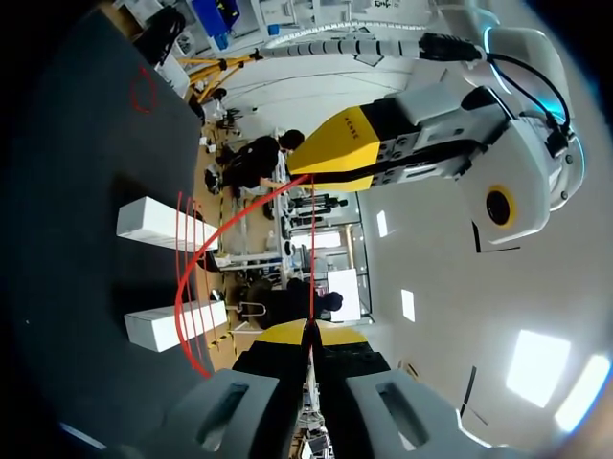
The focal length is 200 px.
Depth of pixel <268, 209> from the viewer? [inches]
Approximately 165.3 in.
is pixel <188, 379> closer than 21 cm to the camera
No.
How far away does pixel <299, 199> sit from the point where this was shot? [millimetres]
I'd say 4242 mm.
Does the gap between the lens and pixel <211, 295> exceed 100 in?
No.
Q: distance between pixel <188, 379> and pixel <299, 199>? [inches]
Straight line: 158.8 in.
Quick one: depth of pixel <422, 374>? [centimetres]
Estimated at 247.7 cm.
